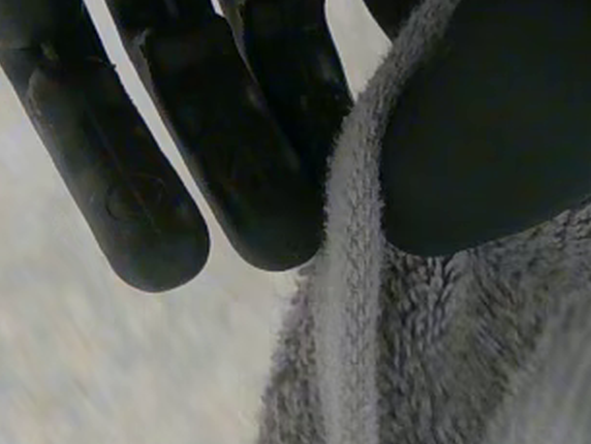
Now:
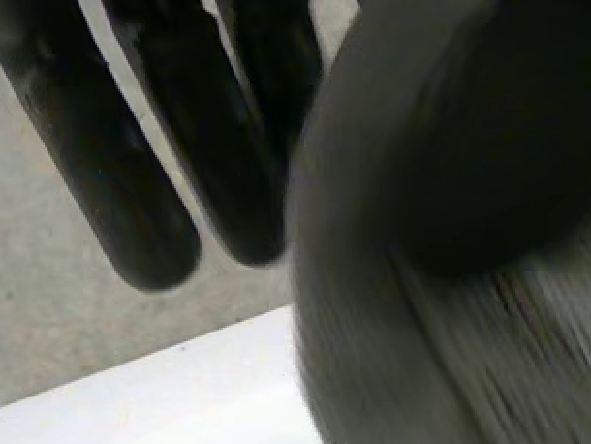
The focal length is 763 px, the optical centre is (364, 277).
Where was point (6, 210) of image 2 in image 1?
out of view
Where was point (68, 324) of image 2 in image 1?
out of view
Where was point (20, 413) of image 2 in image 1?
out of view
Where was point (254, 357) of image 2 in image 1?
out of view
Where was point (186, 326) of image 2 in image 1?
out of view
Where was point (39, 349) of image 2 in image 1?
out of view
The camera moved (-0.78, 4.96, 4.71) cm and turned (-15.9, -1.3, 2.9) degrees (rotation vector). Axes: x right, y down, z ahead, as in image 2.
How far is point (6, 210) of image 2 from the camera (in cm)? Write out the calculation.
Match in image 1: out of view, so can't triangulate
Depth ~ 48.2 cm
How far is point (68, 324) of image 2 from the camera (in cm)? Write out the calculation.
Match in image 1: out of view, so can't triangulate
Depth ~ 50.2 cm
